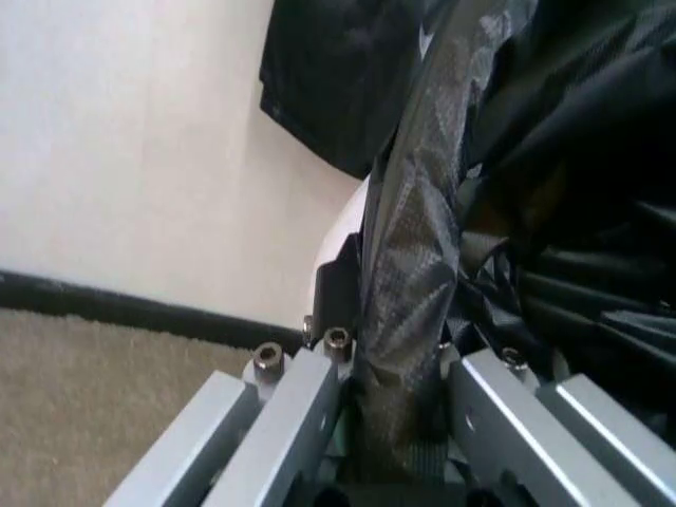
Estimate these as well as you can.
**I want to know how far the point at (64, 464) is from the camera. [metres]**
0.405 m

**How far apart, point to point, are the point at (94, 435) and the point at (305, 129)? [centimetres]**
40.1 cm

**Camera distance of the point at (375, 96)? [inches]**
10.9 in

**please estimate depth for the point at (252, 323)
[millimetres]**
572 mm

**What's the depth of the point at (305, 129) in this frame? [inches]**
12.1 in

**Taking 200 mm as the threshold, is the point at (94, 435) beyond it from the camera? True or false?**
true

